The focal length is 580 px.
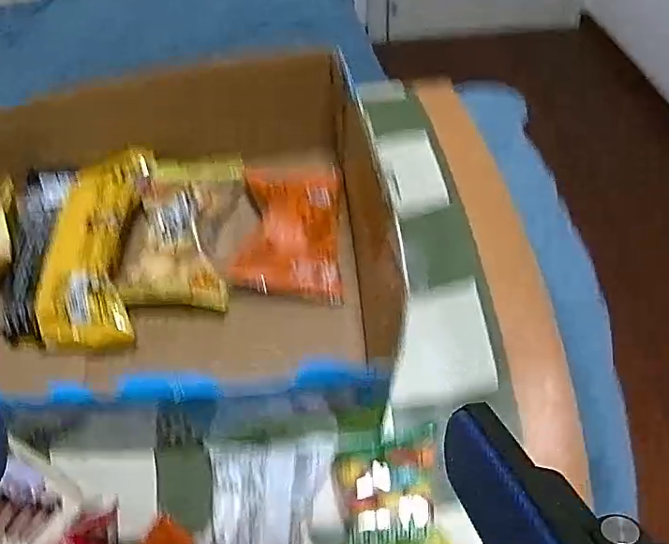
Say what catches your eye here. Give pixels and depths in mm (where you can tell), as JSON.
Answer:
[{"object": "orange pack", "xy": [292, 239], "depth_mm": 444}, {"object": "white pack", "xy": [256, 501], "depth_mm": 361}, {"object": "green candy bag", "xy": [388, 501], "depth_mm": 357}, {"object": "yellow pack", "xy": [86, 256], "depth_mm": 422}, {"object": "cardboard box", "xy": [349, 211]}]

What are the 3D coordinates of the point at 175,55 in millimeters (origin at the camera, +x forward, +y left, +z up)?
(1169, 336, 471)

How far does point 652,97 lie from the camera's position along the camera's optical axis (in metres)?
1.615

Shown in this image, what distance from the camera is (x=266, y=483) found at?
36.6cm

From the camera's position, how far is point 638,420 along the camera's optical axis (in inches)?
43.72

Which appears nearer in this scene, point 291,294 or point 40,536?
point 40,536

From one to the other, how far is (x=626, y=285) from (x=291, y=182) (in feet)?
3.633

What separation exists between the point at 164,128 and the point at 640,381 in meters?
1.144

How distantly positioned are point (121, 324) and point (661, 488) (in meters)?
1.138

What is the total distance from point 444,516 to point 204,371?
201 mm

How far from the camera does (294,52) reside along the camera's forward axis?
1.425 feet

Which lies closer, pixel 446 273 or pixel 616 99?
pixel 446 273

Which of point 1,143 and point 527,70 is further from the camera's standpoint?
point 527,70

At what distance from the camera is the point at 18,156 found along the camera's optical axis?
1.538 feet

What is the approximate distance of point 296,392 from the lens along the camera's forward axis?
0.304 metres

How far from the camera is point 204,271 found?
0.437m

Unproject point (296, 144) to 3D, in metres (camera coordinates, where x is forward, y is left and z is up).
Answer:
(0.514, 0.033, 0.114)

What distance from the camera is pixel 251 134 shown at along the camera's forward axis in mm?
497
